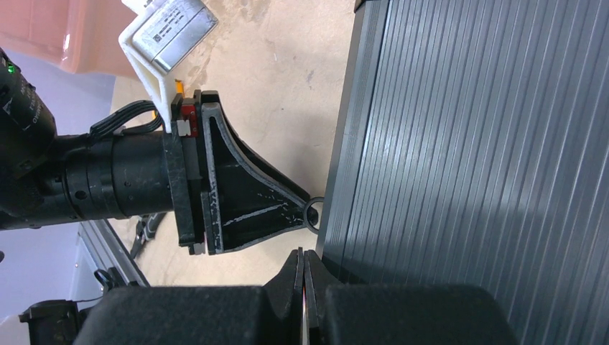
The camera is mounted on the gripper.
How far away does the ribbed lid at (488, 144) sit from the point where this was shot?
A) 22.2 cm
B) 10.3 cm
B
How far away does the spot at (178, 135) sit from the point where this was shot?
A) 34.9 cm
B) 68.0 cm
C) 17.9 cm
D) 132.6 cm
C
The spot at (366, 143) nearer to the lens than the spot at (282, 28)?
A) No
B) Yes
B
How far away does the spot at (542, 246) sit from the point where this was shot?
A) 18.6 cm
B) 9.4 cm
B
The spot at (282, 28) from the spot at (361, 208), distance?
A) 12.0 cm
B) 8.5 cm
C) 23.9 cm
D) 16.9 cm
C
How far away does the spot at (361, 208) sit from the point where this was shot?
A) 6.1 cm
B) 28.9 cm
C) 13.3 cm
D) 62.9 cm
C
